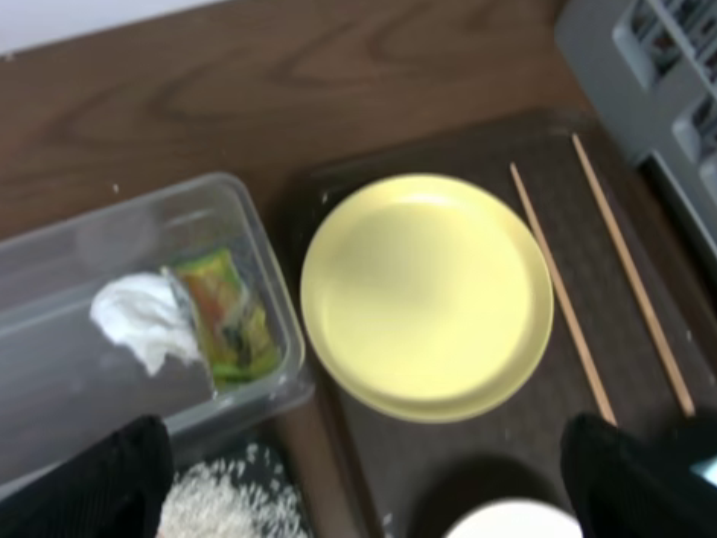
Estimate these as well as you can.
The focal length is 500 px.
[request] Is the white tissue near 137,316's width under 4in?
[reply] yep
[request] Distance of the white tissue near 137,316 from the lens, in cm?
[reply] 33.1cm
